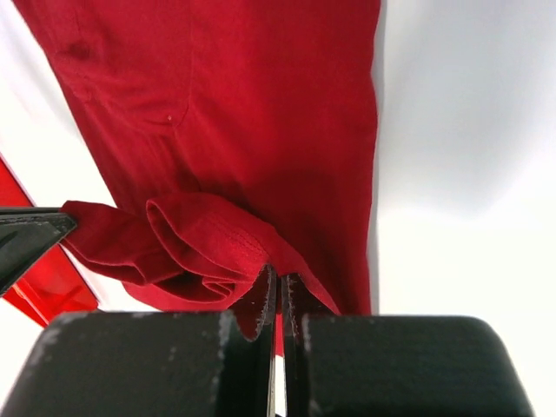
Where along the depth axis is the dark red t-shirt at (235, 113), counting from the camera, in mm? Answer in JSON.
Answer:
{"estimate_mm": 179}
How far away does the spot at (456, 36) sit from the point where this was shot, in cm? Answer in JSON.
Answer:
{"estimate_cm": 12}
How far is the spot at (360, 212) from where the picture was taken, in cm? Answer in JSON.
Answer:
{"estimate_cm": 18}
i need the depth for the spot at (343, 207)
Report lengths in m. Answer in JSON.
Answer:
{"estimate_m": 0.18}
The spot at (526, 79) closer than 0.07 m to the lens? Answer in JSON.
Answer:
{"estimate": false}
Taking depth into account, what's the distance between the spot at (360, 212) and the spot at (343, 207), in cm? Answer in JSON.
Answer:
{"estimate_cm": 1}
